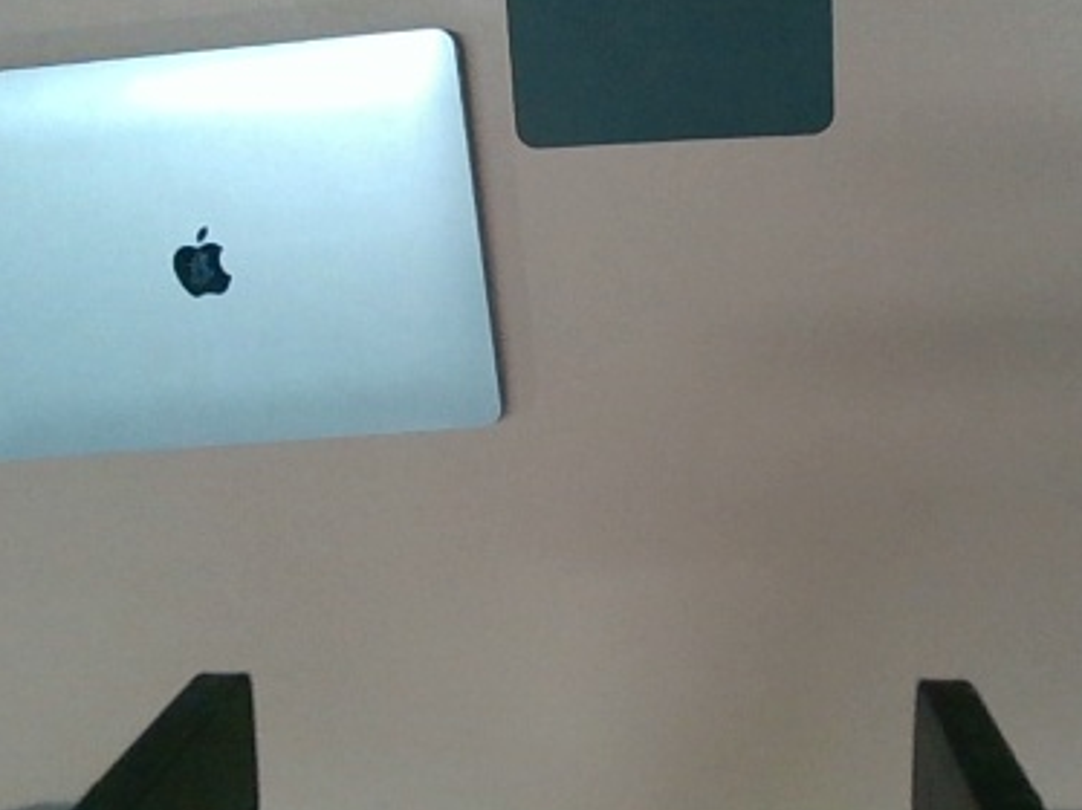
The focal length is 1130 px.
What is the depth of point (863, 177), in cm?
58.6
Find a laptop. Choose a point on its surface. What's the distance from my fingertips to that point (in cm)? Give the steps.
Where the fingertips would meet: pixel (583, 737), depth ~ 16.4 cm
Laptop: pixel (203, 244), depth ~ 59.6 cm
Forward = object depth - fingertip depth = 59.6 - 16.4 = 43.2 cm
Right of the fingertips ~ -23.0 cm
Down from the fingertips ~ -9.9 cm
Straight-line distance = sqrt(forward**2 + right**2 + down**2) = sqrt(43.2**2 + (-23.0)**2 + (-9.9)**2) = 49.9 cm
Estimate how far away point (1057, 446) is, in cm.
61.9
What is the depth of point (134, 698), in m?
0.672
